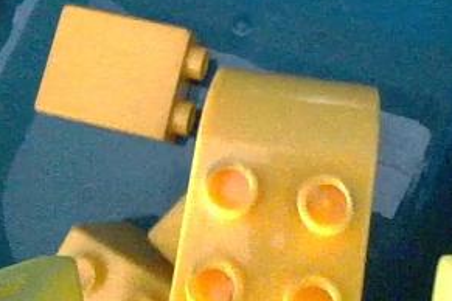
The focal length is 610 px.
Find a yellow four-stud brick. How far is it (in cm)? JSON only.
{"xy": [271, 249], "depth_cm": 10.5}
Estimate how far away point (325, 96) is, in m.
0.11
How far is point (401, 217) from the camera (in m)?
0.17
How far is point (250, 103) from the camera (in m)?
0.11
